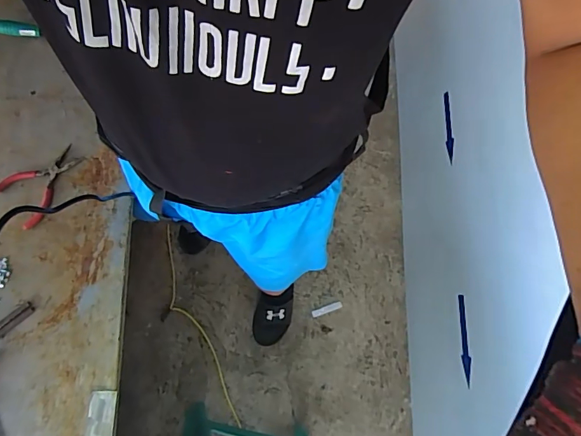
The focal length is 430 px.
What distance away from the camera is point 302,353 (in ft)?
4.74

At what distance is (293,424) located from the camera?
4.593 feet

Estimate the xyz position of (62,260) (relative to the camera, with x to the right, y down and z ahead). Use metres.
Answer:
(-0.379, 0.070, 0.670)

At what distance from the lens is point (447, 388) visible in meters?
1.28

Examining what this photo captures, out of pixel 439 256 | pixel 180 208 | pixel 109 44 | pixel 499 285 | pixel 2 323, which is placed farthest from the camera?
pixel 439 256

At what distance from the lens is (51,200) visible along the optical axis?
67.9cm

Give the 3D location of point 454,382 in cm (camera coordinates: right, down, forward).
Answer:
(41.6, 42.5, 126.0)

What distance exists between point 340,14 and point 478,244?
1.08 meters

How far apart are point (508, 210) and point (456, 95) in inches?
15.21

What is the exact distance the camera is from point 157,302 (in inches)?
55.86

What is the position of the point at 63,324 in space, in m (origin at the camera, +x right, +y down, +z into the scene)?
(-0.365, 0.170, 0.655)

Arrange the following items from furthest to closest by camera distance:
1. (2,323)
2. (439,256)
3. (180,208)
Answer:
(439,256) → (2,323) → (180,208)

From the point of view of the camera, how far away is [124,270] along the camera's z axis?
686 mm

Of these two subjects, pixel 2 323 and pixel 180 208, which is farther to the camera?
pixel 2 323

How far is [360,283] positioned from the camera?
4.922 ft

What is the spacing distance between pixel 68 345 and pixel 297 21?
0.62 meters

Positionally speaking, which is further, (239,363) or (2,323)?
(239,363)

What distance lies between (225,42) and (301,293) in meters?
1.27

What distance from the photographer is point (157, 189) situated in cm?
54.5

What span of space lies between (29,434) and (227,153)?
0.56m

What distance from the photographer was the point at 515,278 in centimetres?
108.4

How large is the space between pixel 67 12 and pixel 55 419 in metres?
0.62

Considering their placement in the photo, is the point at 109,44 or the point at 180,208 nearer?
the point at 109,44
